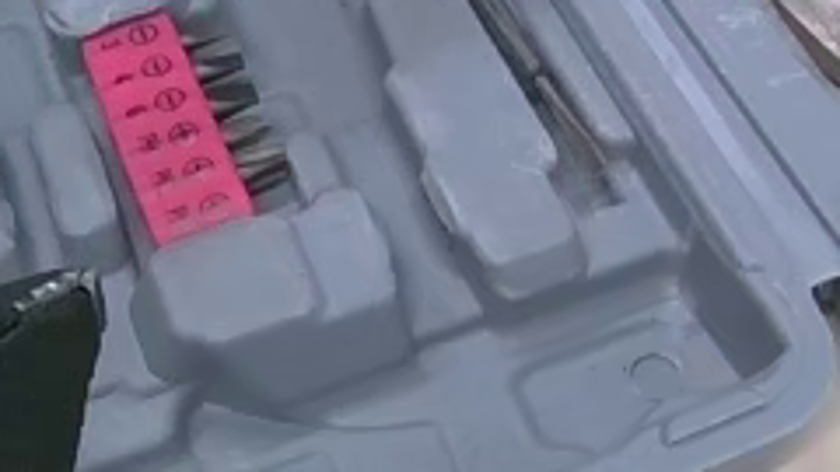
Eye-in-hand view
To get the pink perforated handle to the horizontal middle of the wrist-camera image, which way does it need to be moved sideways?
Right
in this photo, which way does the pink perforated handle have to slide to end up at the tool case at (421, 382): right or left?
Right
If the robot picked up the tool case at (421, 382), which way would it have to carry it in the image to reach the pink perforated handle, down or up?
Up
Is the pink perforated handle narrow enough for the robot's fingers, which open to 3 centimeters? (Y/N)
Y
